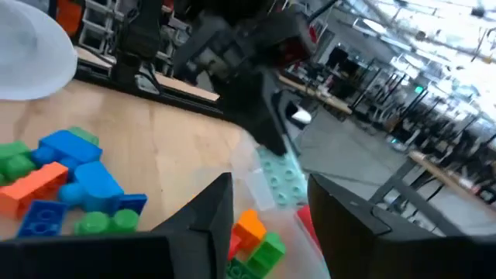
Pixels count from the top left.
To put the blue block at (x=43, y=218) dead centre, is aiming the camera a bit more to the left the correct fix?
Yes.
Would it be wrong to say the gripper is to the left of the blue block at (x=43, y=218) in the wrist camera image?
Yes.
